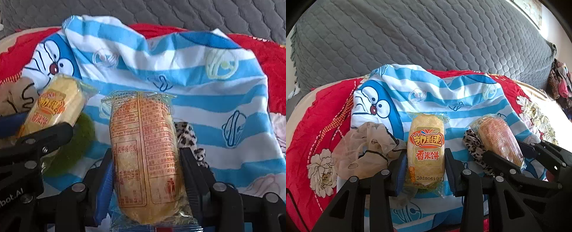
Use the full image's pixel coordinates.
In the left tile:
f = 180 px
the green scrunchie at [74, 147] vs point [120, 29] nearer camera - The green scrunchie at [74, 147]
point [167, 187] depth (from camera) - 8.8 cm
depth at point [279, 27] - 32.2 cm
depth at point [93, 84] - 24.9 cm
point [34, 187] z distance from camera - 7.5 cm
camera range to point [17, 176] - 6.8 cm
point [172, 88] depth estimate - 21.6 cm
